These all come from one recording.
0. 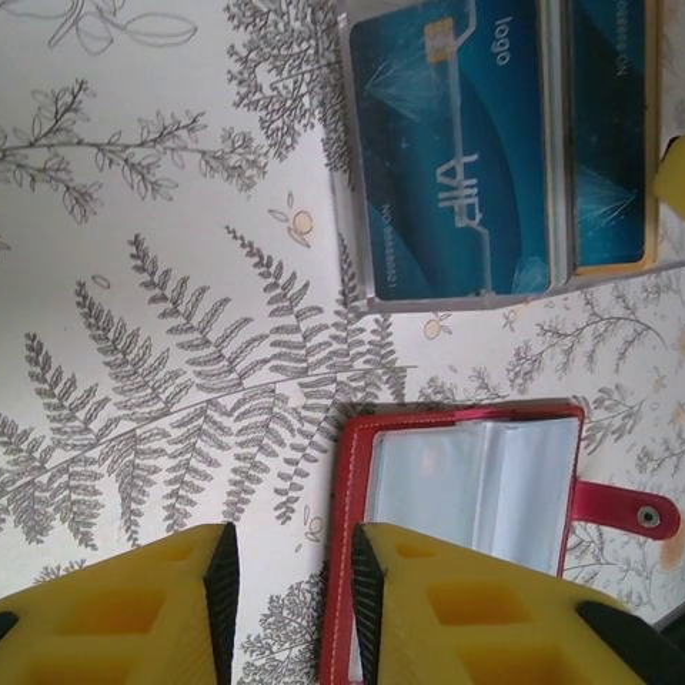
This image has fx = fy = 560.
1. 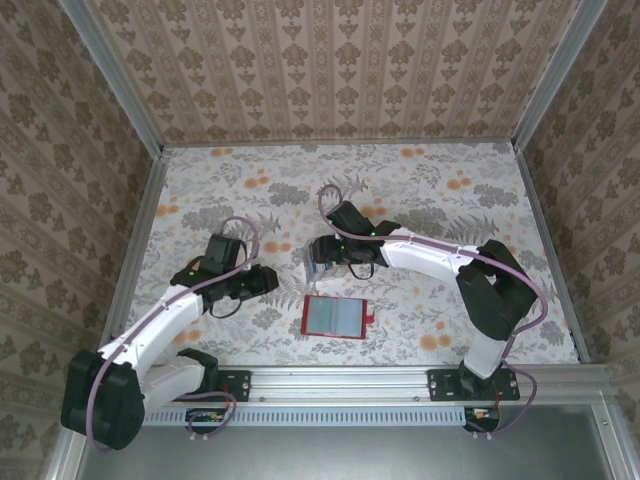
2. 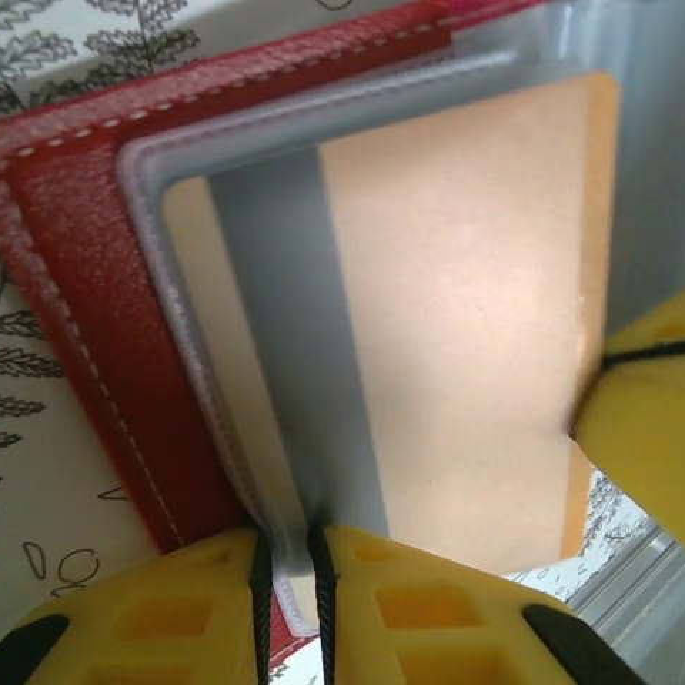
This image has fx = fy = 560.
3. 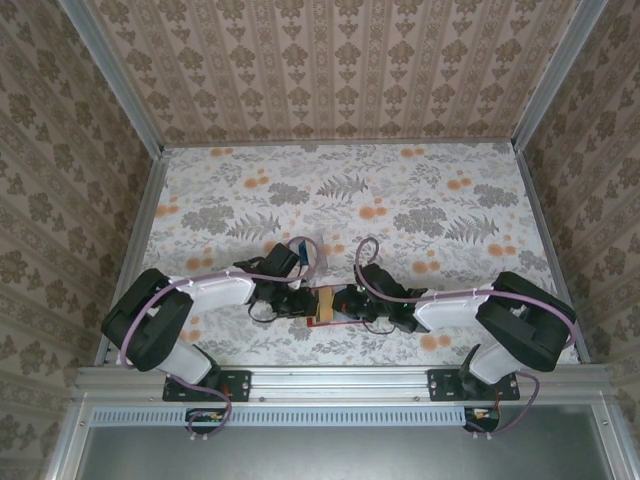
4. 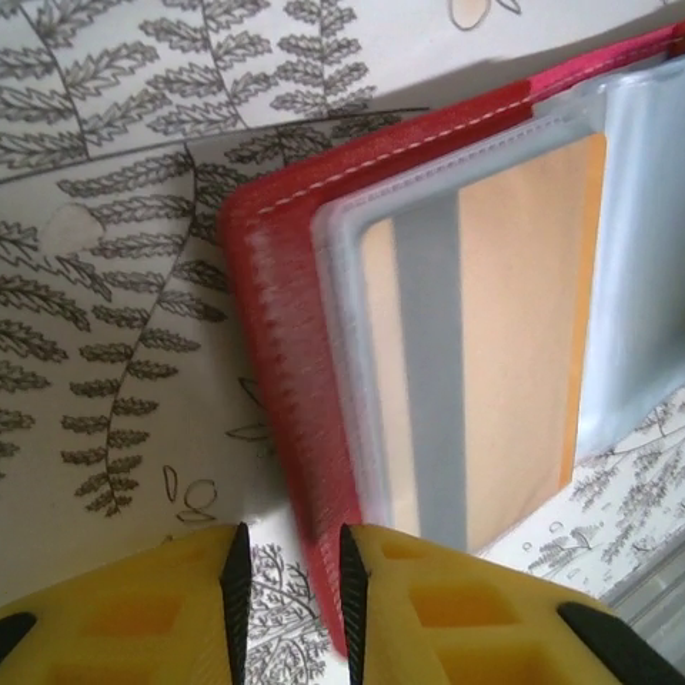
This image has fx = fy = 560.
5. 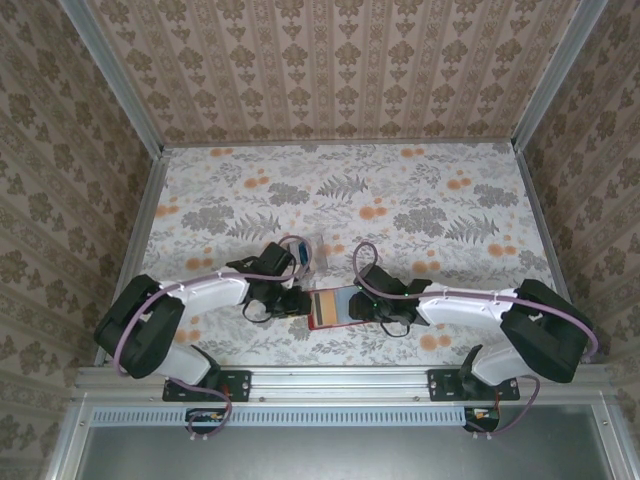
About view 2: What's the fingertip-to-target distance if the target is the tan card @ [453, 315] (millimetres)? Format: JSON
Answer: {"answer_mm": 47}
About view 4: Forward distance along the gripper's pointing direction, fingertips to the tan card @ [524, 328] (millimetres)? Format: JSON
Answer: {"answer_mm": 29}
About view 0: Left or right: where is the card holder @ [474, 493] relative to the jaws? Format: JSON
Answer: {"answer": "right"}
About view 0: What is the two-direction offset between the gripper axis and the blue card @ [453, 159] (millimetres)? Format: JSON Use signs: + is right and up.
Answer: {"right_mm": 47, "up_mm": 49}
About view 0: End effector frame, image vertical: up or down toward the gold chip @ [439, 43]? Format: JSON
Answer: {"answer": "up"}
